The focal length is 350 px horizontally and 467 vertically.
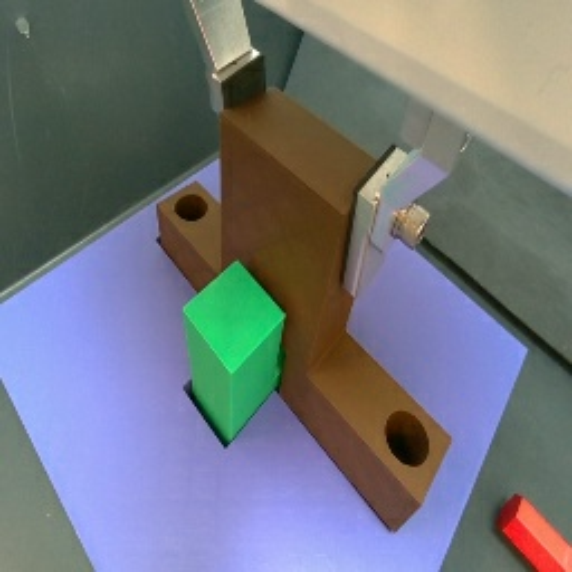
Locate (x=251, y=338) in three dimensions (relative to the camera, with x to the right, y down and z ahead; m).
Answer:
(-0.011, 0.016, 0.137)

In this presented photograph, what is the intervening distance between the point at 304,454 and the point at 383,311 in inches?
3.45

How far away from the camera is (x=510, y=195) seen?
29.6cm

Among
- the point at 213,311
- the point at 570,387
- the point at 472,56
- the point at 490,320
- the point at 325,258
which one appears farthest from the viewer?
the point at 570,387

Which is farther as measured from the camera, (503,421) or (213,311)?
(503,421)

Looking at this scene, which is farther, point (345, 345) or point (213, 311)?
point (345, 345)

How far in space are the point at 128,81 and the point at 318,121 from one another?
0.684 ft

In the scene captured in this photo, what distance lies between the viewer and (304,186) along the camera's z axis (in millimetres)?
112

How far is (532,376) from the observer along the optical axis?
0.914 feet

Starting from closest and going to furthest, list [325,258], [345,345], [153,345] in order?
[325,258], [345,345], [153,345]

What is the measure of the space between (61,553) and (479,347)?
0.256 meters

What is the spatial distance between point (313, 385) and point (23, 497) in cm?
17.3

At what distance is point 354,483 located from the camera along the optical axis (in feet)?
0.543

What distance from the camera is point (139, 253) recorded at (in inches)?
8.58

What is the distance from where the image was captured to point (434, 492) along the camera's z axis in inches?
6.75

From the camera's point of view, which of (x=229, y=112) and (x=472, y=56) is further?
(x=229, y=112)

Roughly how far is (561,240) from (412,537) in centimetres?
23.6

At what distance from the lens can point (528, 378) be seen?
0.277 m

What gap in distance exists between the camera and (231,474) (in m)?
0.164

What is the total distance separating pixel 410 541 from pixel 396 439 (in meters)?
0.034

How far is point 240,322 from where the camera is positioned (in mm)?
140

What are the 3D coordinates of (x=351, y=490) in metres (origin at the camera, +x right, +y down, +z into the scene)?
(0.035, 0.074, 0.167)

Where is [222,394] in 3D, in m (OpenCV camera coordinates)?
(-0.024, 0.034, 0.147)
